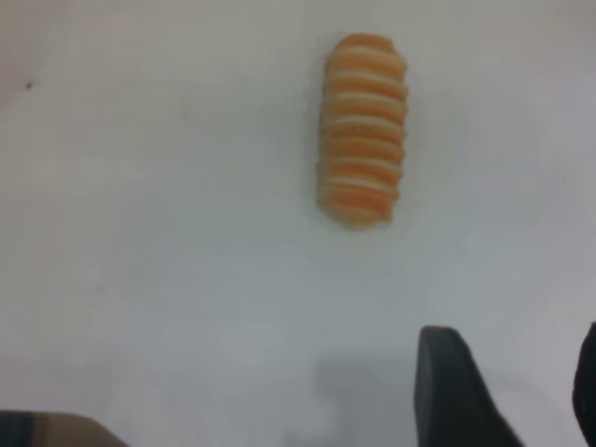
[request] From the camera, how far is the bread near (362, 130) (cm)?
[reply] Approximately 39.2 cm.
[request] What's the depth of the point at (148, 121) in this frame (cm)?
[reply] Approximately 43.2 cm.
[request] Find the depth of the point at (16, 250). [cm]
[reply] Approximately 40.6 cm.
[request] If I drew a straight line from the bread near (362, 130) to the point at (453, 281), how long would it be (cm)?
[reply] Approximately 12.8 cm.
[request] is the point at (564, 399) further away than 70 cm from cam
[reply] No.
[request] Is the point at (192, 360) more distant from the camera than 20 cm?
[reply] Yes.
